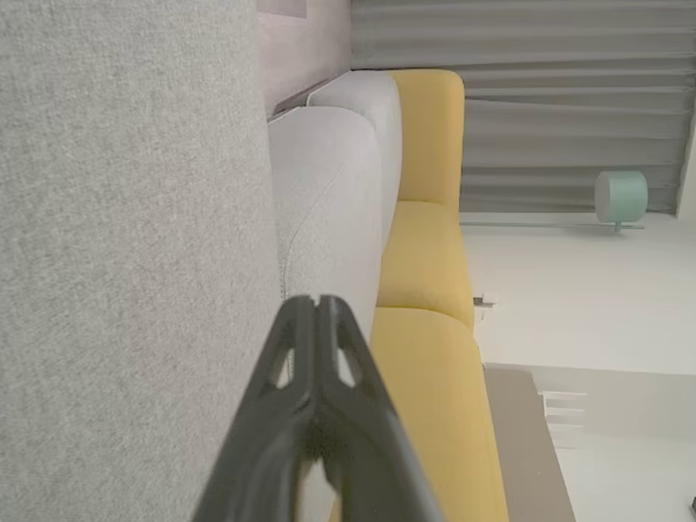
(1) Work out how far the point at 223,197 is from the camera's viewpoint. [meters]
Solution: 0.29 m.
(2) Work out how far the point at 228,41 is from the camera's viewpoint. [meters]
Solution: 0.30 m.
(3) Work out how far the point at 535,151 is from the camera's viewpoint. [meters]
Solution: 3.63 m.
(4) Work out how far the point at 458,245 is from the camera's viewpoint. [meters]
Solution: 2.39 m.
